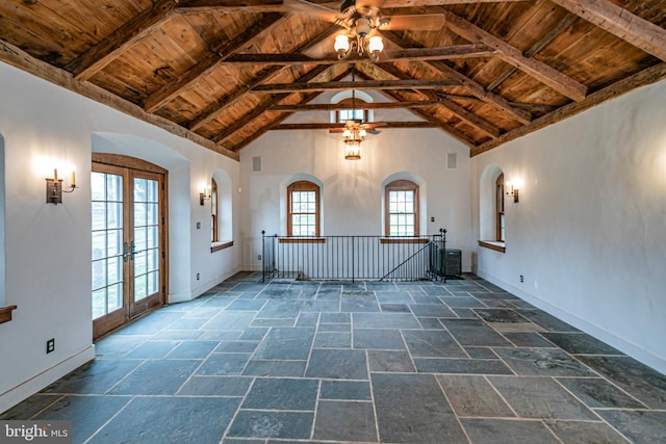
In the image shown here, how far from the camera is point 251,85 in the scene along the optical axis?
5.01 m

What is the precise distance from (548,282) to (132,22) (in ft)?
20.3

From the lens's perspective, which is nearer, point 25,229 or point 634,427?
point 634,427

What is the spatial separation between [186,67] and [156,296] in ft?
11.7

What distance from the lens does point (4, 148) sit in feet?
7.91

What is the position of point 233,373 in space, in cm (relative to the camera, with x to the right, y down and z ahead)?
(-96, 147, 293)

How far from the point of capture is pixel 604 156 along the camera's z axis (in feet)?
11.6

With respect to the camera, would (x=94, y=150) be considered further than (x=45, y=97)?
Yes

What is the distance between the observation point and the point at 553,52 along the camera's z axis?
136 inches

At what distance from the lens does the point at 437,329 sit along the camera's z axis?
13.1 feet

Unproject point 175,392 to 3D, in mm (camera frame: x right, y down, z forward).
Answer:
(-1371, 1484, 2629)

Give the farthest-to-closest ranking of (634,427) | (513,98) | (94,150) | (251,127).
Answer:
(251,127) → (513,98) → (94,150) → (634,427)

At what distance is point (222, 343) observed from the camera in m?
3.60

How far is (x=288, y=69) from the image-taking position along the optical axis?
543cm

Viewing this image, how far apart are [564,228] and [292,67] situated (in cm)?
506

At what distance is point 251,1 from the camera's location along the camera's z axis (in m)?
2.91

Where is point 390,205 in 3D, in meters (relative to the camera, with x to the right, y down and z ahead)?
(1.52, -0.44, 7.93)

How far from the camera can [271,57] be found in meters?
4.04

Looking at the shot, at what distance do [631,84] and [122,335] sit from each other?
653 cm

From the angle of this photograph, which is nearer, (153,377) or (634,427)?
(634,427)

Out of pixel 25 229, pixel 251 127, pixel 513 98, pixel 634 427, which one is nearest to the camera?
pixel 634 427

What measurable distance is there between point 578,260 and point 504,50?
2.85 meters

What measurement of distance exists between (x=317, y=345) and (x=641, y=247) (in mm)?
3566
